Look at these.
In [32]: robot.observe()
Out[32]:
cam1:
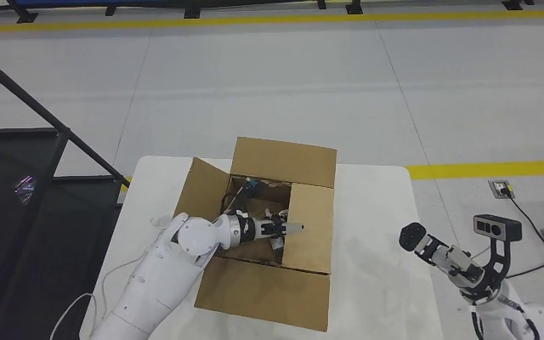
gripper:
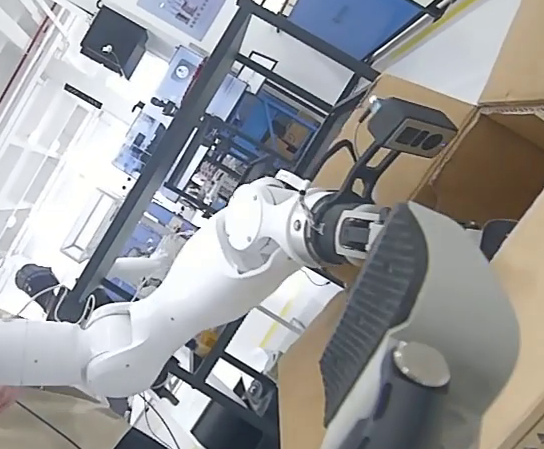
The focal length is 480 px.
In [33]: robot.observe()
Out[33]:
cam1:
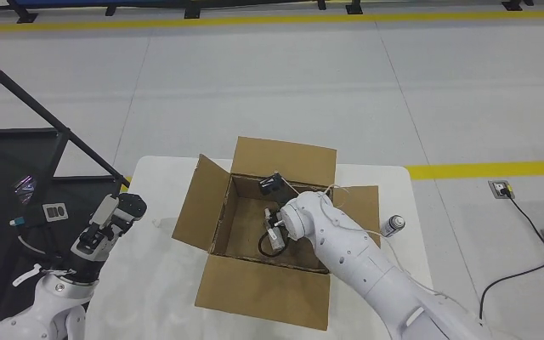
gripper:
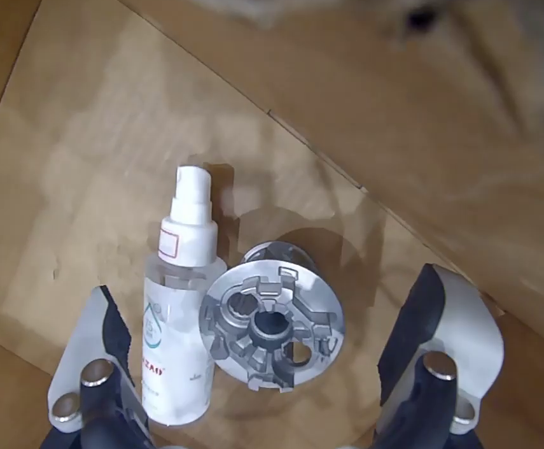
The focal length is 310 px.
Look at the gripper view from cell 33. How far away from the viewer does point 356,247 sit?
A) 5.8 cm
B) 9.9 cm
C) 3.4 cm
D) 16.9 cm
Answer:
D
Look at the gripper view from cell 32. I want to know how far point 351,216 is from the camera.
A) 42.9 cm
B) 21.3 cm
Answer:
A
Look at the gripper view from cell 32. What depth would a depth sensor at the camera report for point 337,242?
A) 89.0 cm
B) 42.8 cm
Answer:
B
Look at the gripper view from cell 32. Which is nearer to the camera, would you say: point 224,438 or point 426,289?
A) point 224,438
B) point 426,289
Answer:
B
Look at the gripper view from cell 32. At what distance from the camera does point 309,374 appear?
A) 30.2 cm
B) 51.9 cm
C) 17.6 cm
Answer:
B
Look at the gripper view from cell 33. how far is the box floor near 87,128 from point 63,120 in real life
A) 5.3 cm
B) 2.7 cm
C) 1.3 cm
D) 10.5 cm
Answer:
C
